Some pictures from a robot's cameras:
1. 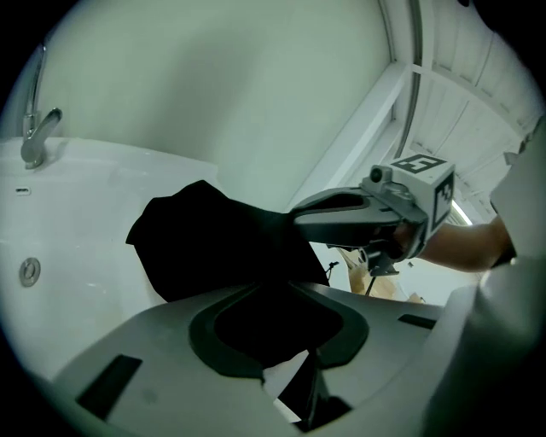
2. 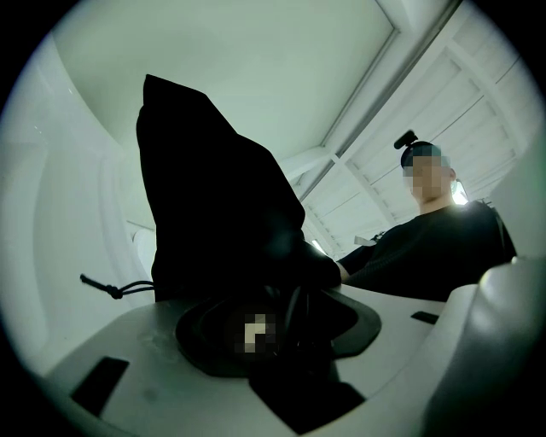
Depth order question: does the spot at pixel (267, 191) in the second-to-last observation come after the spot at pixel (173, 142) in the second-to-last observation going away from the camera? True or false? true
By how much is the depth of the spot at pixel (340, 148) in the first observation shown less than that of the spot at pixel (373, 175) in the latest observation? 25.2 in
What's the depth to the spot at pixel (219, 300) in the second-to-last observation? about 2.6 in
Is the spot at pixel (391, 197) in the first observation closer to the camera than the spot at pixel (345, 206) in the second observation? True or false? true
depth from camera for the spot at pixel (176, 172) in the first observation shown about 11.4 in
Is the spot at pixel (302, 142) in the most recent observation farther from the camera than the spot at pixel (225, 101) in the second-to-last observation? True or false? true
